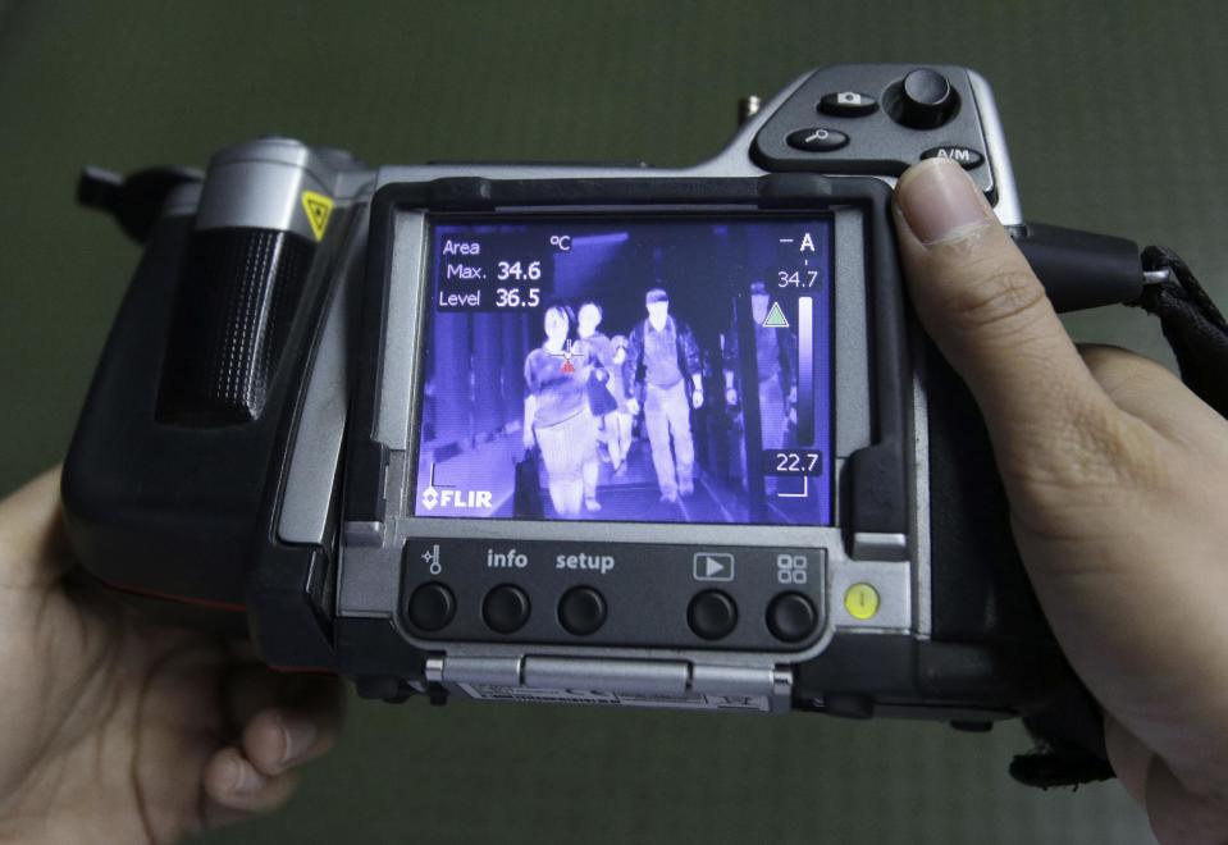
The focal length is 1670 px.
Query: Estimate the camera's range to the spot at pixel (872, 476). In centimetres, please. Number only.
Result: 28
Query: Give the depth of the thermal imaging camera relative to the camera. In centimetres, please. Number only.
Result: 29
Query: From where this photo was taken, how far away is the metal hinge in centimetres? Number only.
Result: 28
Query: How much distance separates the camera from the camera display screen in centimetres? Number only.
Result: 29
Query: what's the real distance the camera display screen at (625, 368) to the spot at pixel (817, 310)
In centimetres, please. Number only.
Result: 3
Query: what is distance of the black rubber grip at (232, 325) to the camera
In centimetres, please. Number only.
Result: 31
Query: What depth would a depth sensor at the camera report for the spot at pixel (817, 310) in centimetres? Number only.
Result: 29
